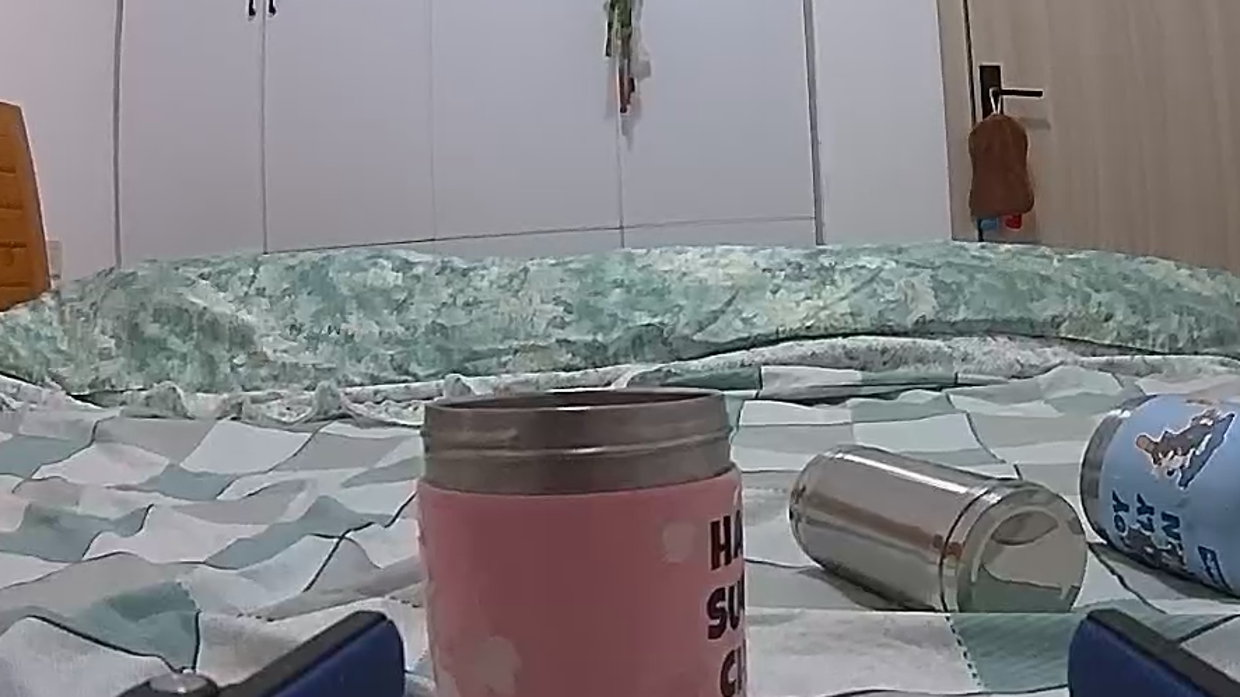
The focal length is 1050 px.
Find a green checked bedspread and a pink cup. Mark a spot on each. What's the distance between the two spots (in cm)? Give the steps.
Green checked bedspread: pixel (62, 549), depth ≈ 52.3 cm
Pink cup: pixel (575, 524), depth ≈ 22.3 cm
Gap across the image ≈ 37.2 cm
Depth gap = 52.3 − 22.3 = 30.0 cm
Total distance = √(gap across the image² + depth gap²) = √(37.2² + 30.0²) = 47.8 cm
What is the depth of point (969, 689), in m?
0.320
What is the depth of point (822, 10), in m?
2.229
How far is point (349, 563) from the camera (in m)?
0.480
